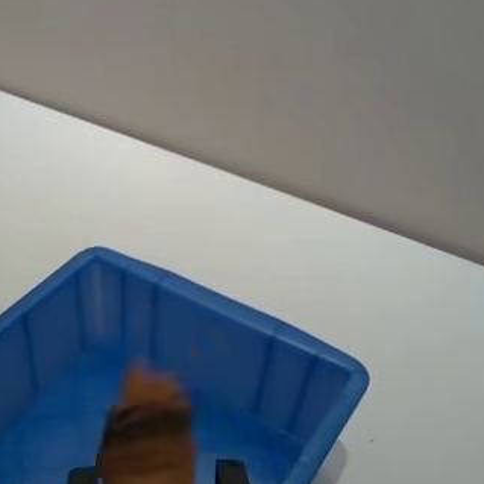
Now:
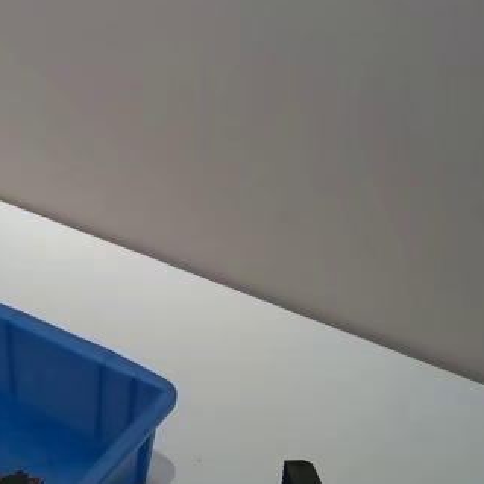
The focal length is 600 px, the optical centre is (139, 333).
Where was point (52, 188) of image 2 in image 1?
[165, 112]
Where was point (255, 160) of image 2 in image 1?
[428, 71]
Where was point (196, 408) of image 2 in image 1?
hidden
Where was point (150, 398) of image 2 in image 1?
[338, 382]
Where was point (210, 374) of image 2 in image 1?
[370, 333]
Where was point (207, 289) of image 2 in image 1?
[352, 228]
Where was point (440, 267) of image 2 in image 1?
out of view
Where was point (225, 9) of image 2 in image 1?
out of view
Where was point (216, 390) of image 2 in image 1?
[380, 354]
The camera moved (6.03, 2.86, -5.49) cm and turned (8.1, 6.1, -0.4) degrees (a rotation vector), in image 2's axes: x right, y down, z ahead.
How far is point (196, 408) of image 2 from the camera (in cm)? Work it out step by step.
Match in image 1: hidden, so can't triangulate
Depth: about 45.3 cm
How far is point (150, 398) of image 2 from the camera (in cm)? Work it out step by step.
Match in image 1: (338, 382)
Lens distortion: small
Corrected for the turn = (338, 382) rotated by (-8.1, -6.1, 0.4) degrees = (272, 467)
Shift in x = 272 - 150 = 122 px
Pixels from centre = 272 - 139 = 133 px
Depth = (focal length * move right - pixels from centre * move ahead) / shift = (600 * 6.03 - 133 * (-5.49)) / 122 = (3618 - (-730.17)) / 122 = 4348.17 / 122 = 35.6 cm
